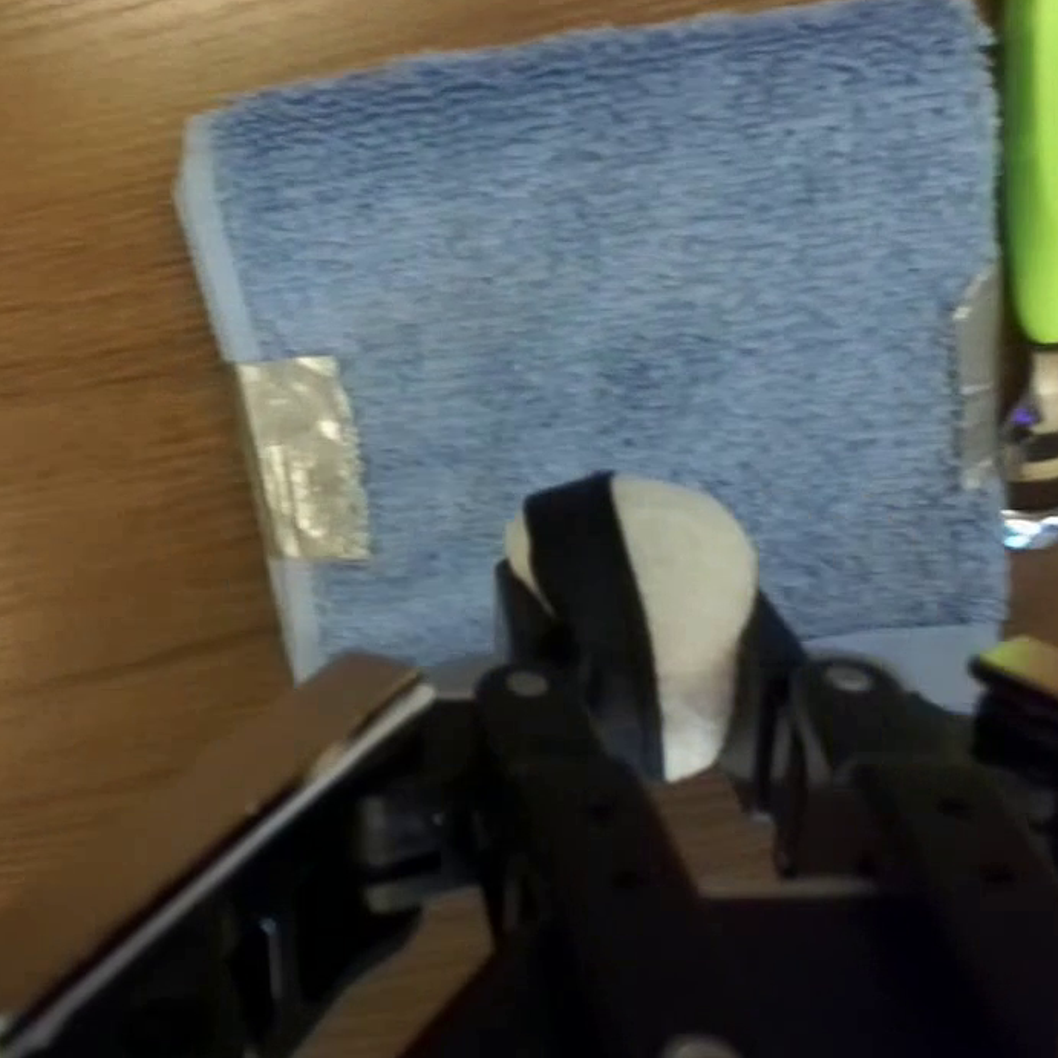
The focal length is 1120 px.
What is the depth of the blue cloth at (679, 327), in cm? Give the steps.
Physical size ≈ 16.1 cm
Edges: (222, 349), (951, 314)
Apparent size = √((951 - 222)² + (349 - 314)²) = 730 px
Depth = focal length · physical size / apparent size = 1120 · 16.1 / 730 = 24.7 cm
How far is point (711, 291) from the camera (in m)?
0.247
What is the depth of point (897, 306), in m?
0.244
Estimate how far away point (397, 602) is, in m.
0.278
